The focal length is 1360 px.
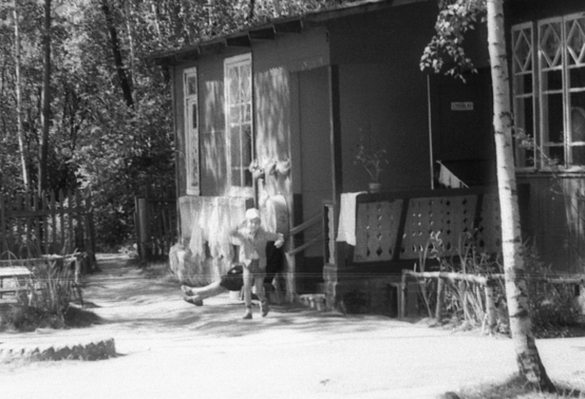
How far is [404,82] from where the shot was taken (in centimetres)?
1800

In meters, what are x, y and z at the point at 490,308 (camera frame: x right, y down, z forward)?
(2.07, 1.14, 14.12)

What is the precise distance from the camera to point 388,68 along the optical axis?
17851mm

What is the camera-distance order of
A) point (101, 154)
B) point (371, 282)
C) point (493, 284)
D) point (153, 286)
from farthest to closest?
point (101, 154), point (153, 286), point (371, 282), point (493, 284)

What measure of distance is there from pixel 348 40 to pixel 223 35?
10.4ft

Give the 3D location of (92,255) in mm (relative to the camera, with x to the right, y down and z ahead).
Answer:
(-3821, 1088, 26356)

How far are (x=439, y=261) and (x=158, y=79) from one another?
18.1 m

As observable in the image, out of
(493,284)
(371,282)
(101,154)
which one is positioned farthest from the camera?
(101,154)

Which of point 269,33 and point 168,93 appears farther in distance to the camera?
point 168,93

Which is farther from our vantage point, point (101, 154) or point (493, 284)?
point (101, 154)

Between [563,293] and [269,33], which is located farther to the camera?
[269,33]

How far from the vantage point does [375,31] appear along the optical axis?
17196 mm

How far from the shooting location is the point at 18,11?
34305 millimetres

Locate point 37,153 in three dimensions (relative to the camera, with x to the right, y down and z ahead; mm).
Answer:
(-6375, -1137, 34759)

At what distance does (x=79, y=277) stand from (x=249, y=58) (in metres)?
5.70

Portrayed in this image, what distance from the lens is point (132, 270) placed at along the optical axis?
26193mm

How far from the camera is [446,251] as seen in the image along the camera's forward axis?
55.7ft

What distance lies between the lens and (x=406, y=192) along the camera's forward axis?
660 inches

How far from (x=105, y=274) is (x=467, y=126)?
31.8ft

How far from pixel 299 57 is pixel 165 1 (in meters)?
15.0

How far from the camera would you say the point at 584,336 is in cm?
1391

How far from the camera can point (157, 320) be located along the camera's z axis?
58.5 feet

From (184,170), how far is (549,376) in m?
14.0
